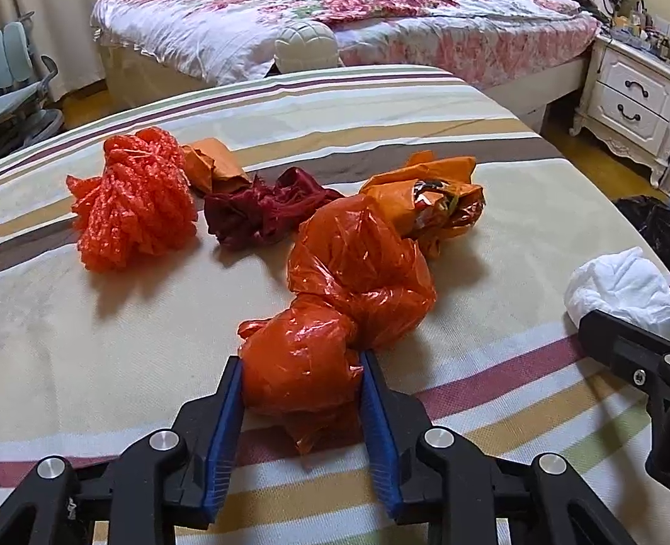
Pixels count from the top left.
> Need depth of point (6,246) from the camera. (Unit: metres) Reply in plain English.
Its depth is about 0.179 m.
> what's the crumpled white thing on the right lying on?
the striped cloth
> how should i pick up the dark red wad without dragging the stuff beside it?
come down from above, pinch it gently in the middle and lift it straight up.
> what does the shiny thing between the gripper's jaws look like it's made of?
it looks like thin, glossy plastic.
